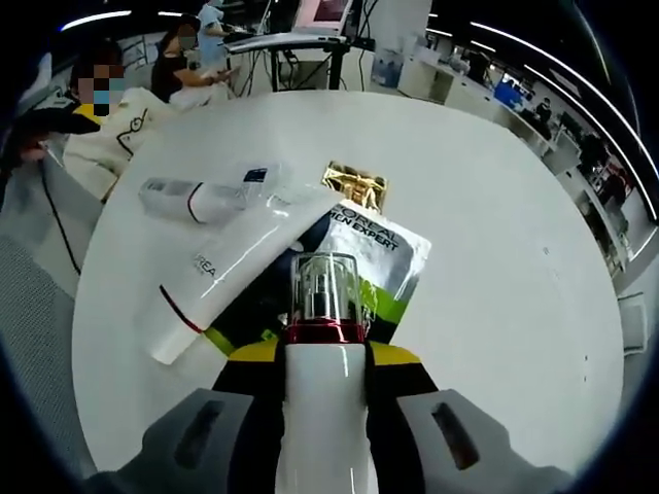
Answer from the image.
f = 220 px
The small gold foil packet at pixel (355, 184) is at a depth of 208 mm.
Measured from the camera, the long white tube at pixel (242, 269) is 129 mm away.
Comparing how far the round white counter at pixel (495, 226) and the flat sachet at pixel (376, 253) are from the camera, the farther is the round white counter.
The distance between the lens and the spot at pixel (300, 79) is 1689 mm.
Taking depth into account, the round white counter at pixel (495, 226) and the white pump bottle at pixel (322, 413) are 265 mm apart.
